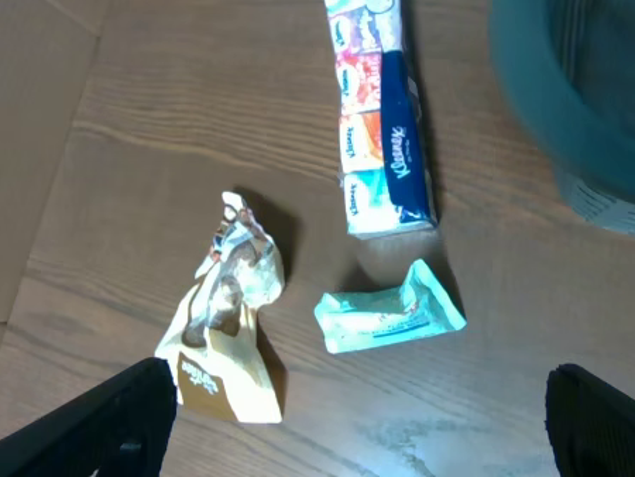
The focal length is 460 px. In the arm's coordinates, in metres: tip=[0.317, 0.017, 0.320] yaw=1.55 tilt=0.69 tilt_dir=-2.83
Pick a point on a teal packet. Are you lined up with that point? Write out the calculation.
Teal packet: pixel (405, 314)
Going straight down, the gripper lands at: (455, 330)
Offset right in the image ≈ -0.036 m
Offset up in the image ≈ 0.014 m
Image right, in the arm's axes = (cos(yaw), sin(yaw)) = (cos(1.55), sin(1.55)) = (0.021, 1.000)
Image up, in the arm's axes = (-sin(yaw), cos(yaw)) = (-1.000, 0.021)
Move = offset right × image right + offset up × image up = -0.036 × (0.021, 1.000) + 0.014 × (-1.000, 0.021) = (-0.015, -0.036) m
Goal = tip + move = (0.317, 0.017) + (-0.015, -0.036) = (0.302, -0.019) m
Length of the move = √((-0.015)² + (-0.036)²) = 0.039 m
Lined up (within 0.02 m)? 0.039 ≥ 0.02, so no
